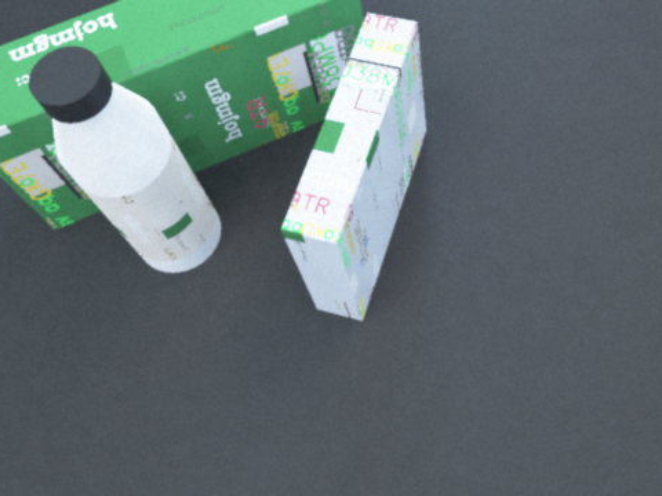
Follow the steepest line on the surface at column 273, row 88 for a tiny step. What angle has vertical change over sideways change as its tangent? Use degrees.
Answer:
90 degrees
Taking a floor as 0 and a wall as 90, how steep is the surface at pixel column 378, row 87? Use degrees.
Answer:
0 degrees
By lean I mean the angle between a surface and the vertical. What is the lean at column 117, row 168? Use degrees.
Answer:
21 degrees
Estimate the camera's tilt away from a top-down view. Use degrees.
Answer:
27 degrees
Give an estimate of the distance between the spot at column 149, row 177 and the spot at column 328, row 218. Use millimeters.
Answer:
90 mm
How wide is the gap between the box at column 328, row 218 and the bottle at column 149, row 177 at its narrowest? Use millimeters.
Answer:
69 mm
